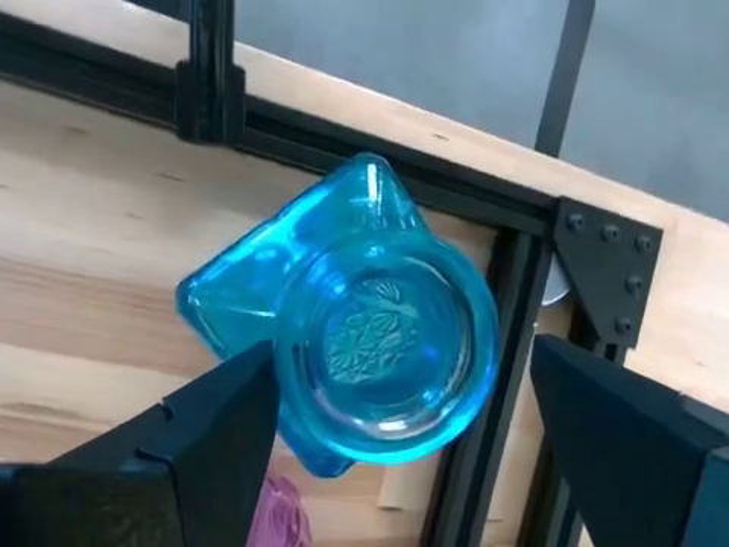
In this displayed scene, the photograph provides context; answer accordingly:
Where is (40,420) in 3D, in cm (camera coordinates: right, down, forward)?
(-12.8, 5.8, 19.3)

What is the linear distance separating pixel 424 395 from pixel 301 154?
0.126 meters

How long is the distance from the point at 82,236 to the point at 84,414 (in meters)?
0.071

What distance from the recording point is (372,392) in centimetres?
10.2

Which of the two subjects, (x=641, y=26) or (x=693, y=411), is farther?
(x=641, y=26)

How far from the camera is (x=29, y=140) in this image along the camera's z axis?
0.610 feet

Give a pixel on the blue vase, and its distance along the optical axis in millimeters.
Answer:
(375,310), 104 millimeters

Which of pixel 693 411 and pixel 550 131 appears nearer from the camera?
pixel 693 411

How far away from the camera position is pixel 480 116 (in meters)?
1.187

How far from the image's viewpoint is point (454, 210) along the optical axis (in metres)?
0.219

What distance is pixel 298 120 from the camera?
19.3 cm

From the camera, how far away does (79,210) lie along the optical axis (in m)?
0.192

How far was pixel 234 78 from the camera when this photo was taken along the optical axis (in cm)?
17.8

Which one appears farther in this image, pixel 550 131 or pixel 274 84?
pixel 550 131

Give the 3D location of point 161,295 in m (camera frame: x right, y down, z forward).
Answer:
(-0.083, 0.009, 0.202)

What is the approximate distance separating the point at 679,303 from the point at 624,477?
24.2 cm

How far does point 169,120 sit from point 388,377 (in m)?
0.140

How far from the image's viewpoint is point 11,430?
0.190m
